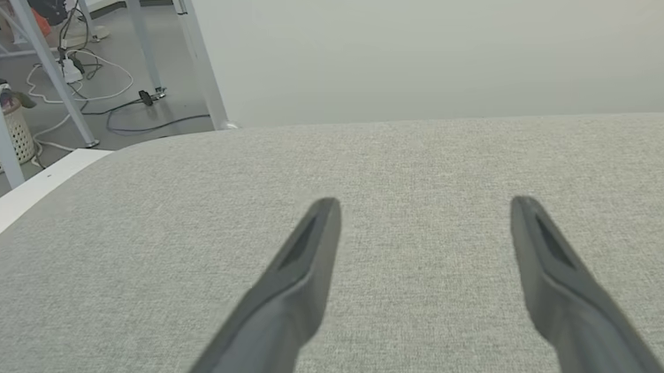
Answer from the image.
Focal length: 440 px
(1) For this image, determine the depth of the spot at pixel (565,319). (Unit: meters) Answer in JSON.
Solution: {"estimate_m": 0.070}
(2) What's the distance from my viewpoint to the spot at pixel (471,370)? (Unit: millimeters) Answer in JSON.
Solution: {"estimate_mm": 194}
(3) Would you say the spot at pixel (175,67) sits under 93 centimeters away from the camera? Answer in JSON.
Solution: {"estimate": false}
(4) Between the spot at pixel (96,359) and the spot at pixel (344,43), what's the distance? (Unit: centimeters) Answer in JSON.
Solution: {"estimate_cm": 50.8}
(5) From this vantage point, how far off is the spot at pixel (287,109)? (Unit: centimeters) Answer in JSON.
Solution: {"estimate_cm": 71.9}
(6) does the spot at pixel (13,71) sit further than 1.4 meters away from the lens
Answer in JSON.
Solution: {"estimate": true}
